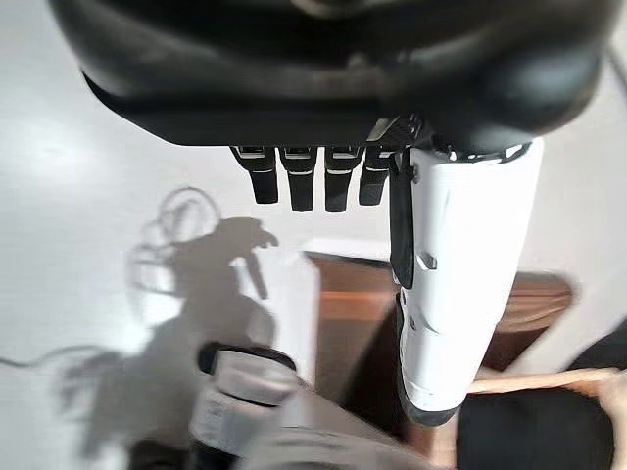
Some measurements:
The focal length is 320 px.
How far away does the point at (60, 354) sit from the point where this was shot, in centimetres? 50.9 centimetres
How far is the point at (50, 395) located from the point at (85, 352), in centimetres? 7.5 centimetres
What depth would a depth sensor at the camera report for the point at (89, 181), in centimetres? 54.1 centimetres
